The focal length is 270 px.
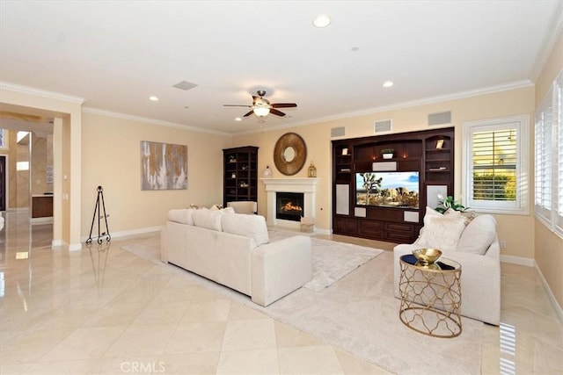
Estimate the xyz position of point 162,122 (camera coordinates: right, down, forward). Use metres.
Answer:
(-3.11, -1.70, 7.03)

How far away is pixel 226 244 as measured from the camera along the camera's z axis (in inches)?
126

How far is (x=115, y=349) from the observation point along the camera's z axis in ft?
6.94

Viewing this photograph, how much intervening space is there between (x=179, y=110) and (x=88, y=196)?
276 cm

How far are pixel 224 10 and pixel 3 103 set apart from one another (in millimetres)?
4351

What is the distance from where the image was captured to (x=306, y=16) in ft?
8.47

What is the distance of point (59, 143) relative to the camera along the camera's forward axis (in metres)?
5.50

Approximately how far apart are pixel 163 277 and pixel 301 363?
2464 mm

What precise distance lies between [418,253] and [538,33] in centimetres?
274

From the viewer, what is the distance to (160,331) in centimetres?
238

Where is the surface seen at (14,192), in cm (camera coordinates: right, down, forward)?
(-1050, 21, 1060)

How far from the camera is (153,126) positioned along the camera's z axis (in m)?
6.92

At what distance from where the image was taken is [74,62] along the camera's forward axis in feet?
11.6

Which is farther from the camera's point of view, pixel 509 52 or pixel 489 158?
pixel 489 158

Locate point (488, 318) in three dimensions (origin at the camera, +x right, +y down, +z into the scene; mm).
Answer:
(1909, 1208, 2484)

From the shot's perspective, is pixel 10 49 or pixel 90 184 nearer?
pixel 10 49

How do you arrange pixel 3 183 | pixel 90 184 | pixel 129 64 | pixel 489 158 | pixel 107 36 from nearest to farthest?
pixel 107 36 < pixel 129 64 < pixel 489 158 < pixel 90 184 < pixel 3 183

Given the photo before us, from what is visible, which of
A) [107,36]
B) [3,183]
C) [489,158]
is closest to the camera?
[107,36]

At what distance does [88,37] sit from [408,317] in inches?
174

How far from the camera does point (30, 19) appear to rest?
2.61 m

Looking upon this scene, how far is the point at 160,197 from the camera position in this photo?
7109mm

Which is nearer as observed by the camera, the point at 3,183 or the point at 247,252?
the point at 247,252

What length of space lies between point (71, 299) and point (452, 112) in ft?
20.9
